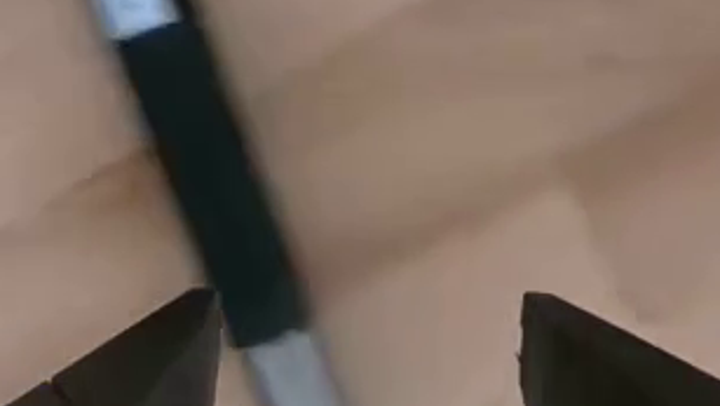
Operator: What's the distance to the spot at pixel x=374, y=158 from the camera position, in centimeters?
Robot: In camera coordinates, the spot at pixel x=374, y=158 has a depth of 16.6 centimeters.
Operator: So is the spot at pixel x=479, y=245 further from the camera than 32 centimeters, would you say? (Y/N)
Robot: N
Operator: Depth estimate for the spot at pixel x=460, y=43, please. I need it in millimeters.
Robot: The distance from the camera to the spot at pixel x=460, y=43 is 164 millimeters.
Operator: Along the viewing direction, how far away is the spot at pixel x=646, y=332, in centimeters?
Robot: The z-distance from the camera to the spot at pixel x=646, y=332 is 18.4 centimeters.
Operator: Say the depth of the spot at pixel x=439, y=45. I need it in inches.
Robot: Relative to the camera, the spot at pixel x=439, y=45 sits at a depth of 6.4 inches.
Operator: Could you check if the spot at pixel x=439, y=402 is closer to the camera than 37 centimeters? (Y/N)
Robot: Y
